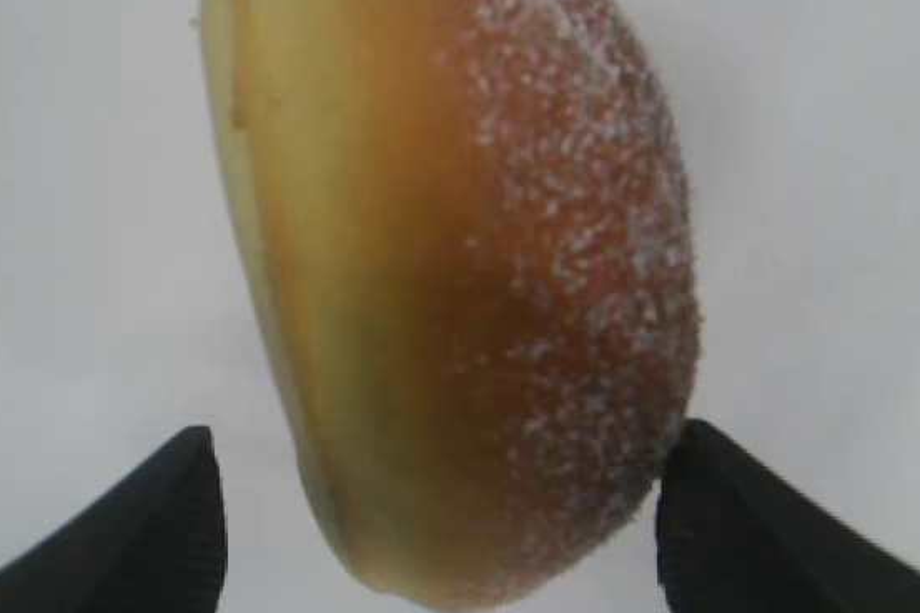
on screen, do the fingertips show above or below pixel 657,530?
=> above
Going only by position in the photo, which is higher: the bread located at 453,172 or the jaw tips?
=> the bread located at 453,172
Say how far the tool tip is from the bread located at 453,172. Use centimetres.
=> 5.1
